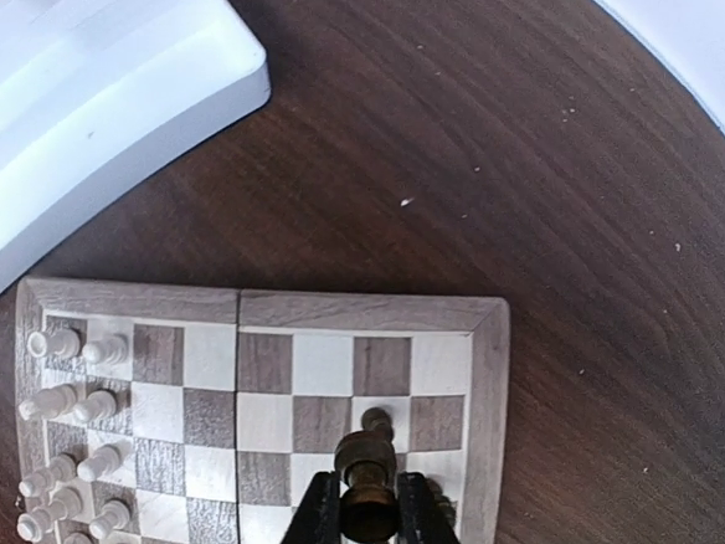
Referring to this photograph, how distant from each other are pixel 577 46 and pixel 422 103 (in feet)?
0.53

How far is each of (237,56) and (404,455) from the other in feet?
0.86

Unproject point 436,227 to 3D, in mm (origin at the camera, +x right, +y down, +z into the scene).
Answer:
(44, -26, 247)

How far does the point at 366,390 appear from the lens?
206 millimetres

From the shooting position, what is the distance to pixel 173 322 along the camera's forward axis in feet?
0.66

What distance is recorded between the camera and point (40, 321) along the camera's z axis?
191 mm

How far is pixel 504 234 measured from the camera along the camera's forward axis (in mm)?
252

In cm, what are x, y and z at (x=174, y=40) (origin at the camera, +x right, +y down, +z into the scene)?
(-13.1, -16.1, 24.3)

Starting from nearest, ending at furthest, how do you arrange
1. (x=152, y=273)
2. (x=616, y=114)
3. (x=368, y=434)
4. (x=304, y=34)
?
1. (x=368, y=434)
2. (x=152, y=273)
3. (x=304, y=34)
4. (x=616, y=114)

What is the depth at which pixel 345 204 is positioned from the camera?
0.24m

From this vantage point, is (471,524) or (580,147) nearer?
(471,524)

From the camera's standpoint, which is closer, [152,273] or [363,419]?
[363,419]

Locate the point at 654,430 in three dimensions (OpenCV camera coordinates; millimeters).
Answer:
(218, 119, 247)

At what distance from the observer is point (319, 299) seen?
209 millimetres

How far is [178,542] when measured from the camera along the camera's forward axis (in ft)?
0.60

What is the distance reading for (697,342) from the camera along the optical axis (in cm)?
26.0

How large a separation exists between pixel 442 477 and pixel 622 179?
24.3cm

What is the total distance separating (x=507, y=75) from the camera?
10.57 inches

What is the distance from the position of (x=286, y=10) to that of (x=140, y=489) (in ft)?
1.05

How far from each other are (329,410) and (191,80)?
220 millimetres

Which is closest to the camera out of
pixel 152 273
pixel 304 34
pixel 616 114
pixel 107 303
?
pixel 107 303

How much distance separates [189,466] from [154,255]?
121 mm

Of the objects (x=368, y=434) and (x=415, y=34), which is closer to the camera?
(x=368, y=434)
